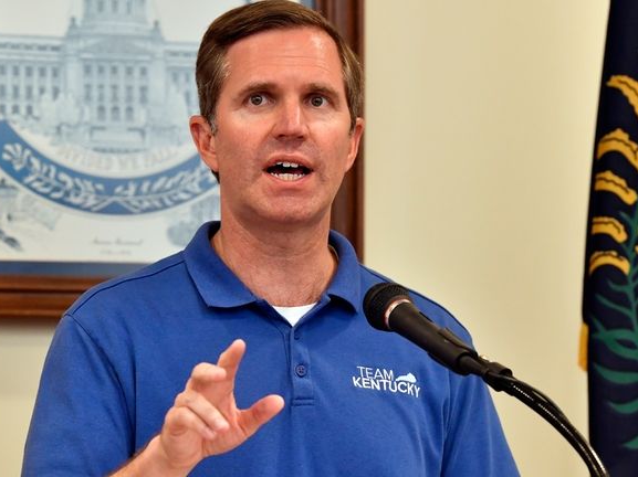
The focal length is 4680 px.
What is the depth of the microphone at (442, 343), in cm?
429.6
